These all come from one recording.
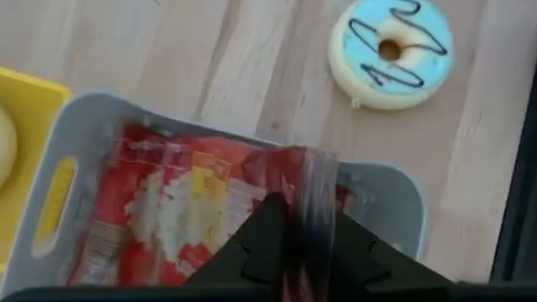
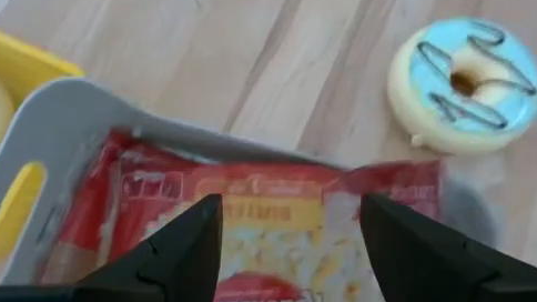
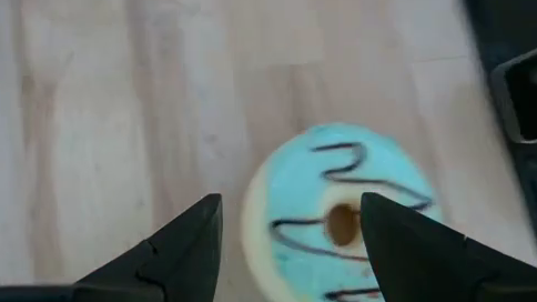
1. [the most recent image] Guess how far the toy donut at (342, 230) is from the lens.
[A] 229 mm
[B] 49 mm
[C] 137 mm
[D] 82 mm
[C]
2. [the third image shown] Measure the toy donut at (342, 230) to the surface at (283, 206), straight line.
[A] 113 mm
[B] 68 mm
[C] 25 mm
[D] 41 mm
[C]
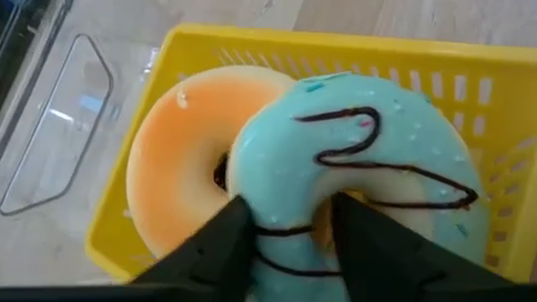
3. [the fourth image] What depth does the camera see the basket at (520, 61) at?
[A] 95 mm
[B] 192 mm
[A]
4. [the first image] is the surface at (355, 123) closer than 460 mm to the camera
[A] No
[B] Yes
[B]
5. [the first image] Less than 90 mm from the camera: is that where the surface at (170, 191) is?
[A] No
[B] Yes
[A]
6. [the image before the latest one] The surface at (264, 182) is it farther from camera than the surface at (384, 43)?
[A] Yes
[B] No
[B]
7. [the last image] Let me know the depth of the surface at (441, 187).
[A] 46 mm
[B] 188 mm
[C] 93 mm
[C]
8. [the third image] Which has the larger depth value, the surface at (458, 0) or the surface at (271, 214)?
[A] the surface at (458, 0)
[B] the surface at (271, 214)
[A]
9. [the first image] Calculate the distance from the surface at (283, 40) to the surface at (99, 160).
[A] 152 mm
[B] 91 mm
[A]
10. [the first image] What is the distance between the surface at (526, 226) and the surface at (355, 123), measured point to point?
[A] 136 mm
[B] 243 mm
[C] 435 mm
[A]
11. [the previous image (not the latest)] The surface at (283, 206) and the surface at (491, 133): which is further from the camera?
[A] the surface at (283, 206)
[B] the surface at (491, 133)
[B]
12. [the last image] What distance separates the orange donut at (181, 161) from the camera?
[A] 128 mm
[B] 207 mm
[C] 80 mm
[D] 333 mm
[A]
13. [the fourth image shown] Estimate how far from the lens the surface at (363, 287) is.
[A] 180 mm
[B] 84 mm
[B]
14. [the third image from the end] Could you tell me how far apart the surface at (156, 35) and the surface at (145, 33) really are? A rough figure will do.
8 mm
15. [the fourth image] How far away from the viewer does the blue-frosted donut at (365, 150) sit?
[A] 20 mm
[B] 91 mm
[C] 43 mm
[B]
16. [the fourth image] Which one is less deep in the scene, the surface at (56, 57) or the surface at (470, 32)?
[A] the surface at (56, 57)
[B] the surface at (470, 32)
[B]
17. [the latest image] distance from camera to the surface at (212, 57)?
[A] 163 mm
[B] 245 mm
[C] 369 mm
[A]
